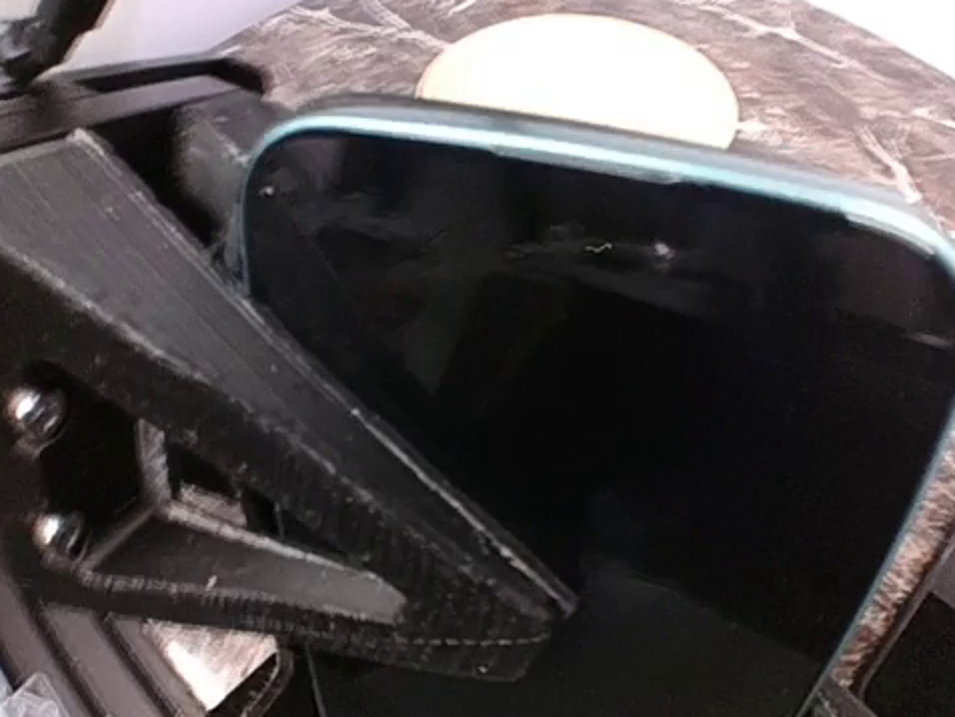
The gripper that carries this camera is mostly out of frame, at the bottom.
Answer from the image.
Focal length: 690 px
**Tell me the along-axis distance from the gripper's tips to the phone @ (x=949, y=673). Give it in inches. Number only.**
3.5

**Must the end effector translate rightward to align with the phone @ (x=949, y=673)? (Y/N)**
Y

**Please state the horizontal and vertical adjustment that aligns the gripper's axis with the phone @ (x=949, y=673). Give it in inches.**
right: 7.0 and down: 5.6

